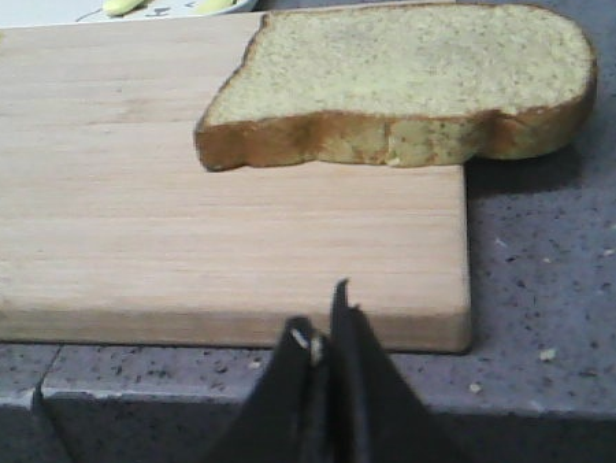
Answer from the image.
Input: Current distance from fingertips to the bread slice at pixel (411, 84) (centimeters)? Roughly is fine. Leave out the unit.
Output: 15
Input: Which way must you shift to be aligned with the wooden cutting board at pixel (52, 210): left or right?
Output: left
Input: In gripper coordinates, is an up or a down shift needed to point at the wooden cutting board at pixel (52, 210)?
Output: down
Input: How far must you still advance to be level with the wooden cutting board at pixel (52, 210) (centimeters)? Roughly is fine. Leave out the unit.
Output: 12
